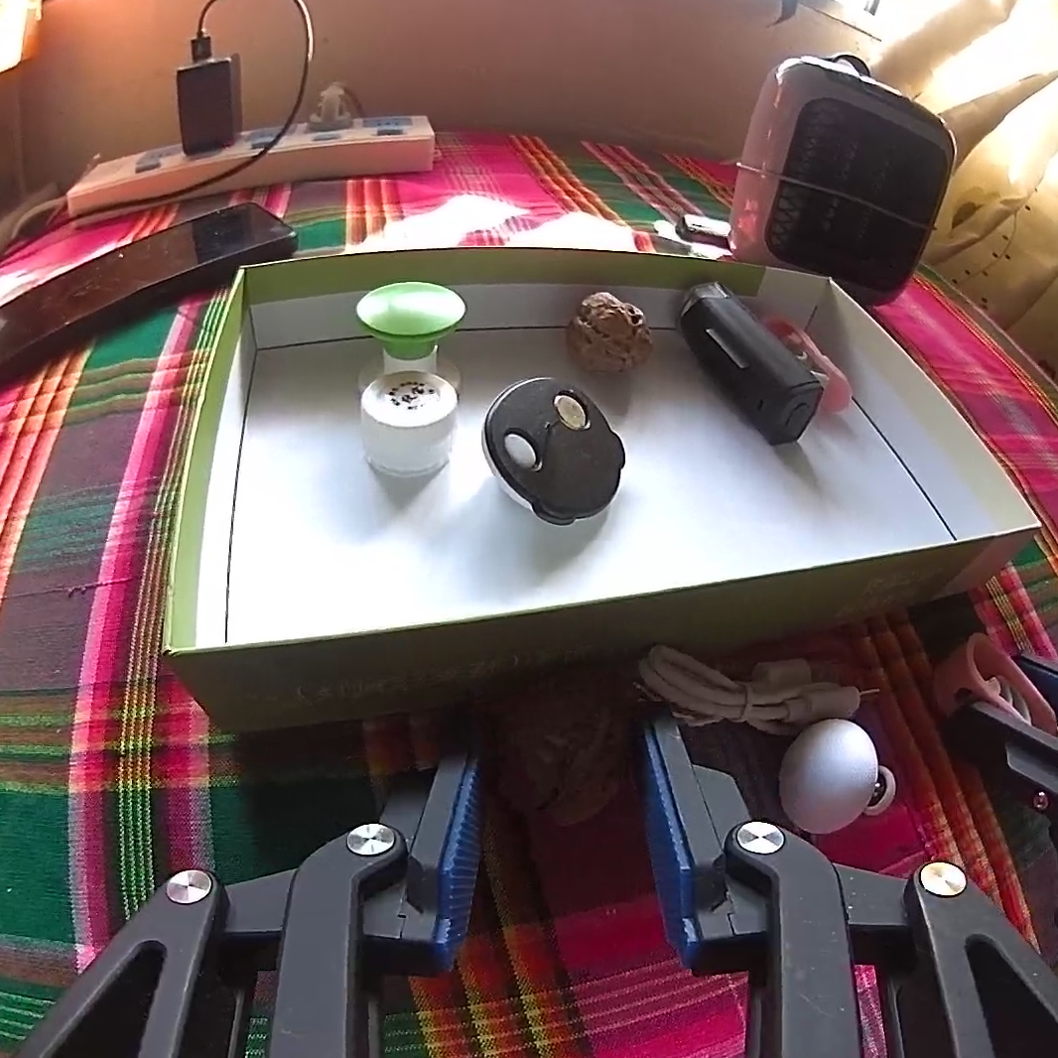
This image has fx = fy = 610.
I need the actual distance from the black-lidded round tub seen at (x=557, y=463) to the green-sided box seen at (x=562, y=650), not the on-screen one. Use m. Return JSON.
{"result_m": 0.055}
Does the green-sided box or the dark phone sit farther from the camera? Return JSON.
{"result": "dark phone"}
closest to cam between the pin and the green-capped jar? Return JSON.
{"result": "pin"}
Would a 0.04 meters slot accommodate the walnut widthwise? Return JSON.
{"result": true}
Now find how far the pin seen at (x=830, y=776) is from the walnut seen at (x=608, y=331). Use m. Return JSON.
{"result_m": 0.147}
